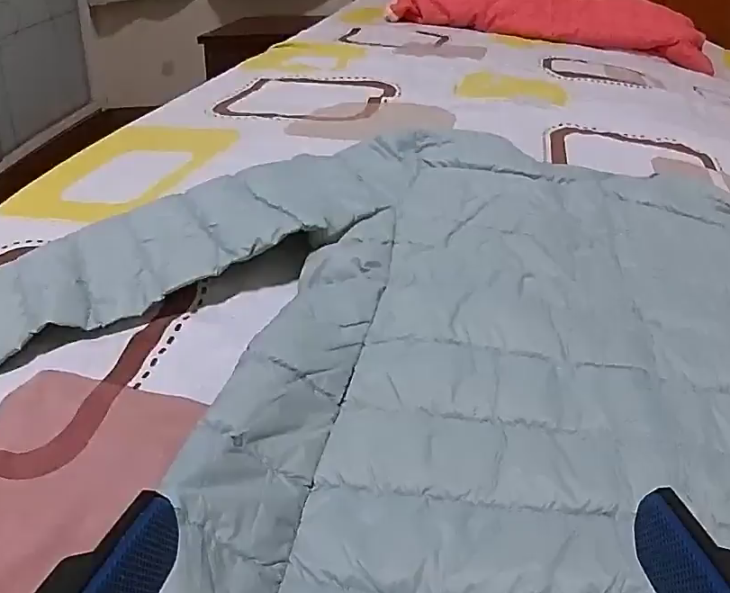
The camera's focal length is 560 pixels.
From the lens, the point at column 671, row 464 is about 237 mm away.
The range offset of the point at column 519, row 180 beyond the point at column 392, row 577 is 284 mm.
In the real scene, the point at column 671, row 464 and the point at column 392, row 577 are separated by 149 mm, point to point.
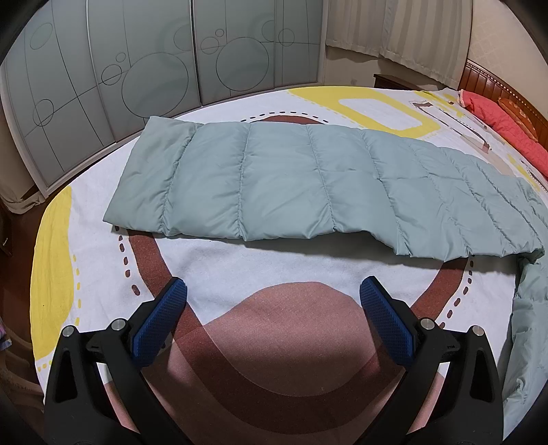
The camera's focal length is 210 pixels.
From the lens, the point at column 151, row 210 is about 119 mm away.
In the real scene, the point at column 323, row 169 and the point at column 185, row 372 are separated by 139 mm, point to point.
